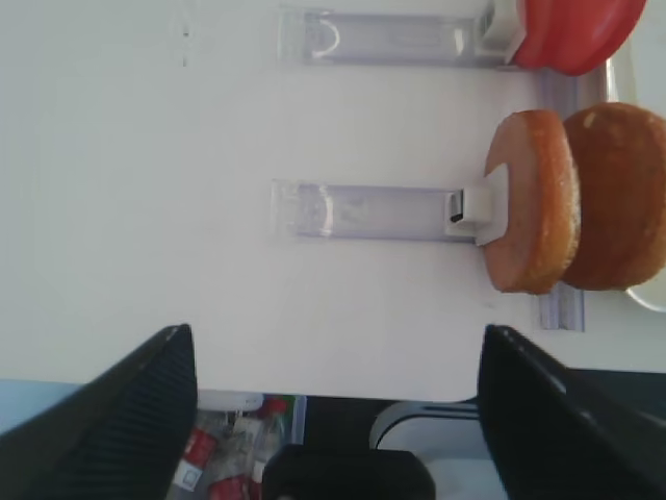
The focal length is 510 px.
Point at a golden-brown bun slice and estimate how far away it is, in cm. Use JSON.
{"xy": [528, 259], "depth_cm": 23.0}
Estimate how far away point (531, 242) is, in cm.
22.7
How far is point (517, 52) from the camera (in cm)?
30.0
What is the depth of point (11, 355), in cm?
30.6
